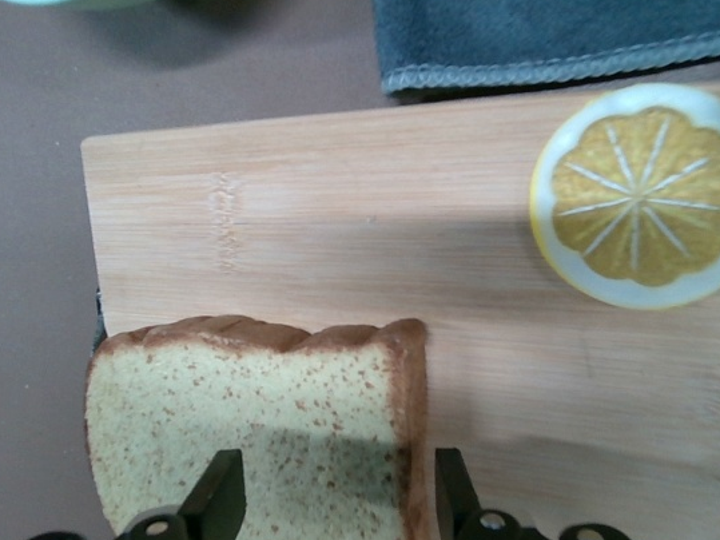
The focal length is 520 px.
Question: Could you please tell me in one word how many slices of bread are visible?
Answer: One

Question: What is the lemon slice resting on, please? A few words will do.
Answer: On the wooden board

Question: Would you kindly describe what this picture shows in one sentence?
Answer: A slice of bread and a lemon slice lie on a light wooden board, with a dark blue-grey cloth above it and black gripper fingers at the bottom edge.

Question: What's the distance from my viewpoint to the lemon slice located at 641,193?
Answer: about 134 mm

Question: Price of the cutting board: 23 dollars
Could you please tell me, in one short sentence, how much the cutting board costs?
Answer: The cutting board costs 23 dollars.

